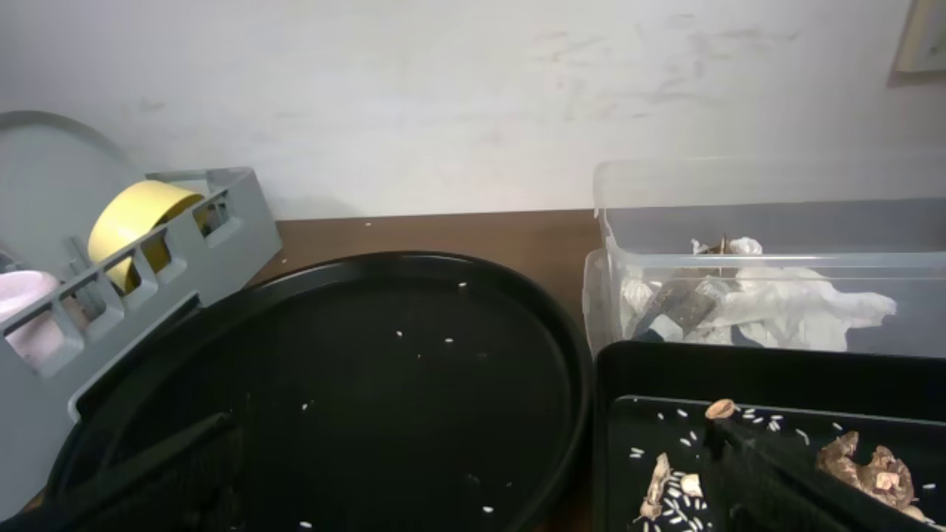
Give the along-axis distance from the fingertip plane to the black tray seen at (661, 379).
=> around 0.185 metres
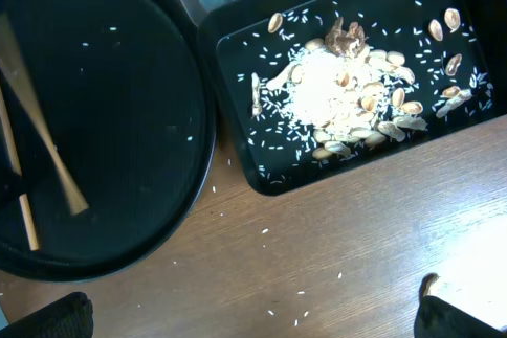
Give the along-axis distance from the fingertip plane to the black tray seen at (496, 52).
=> around 0.274 metres
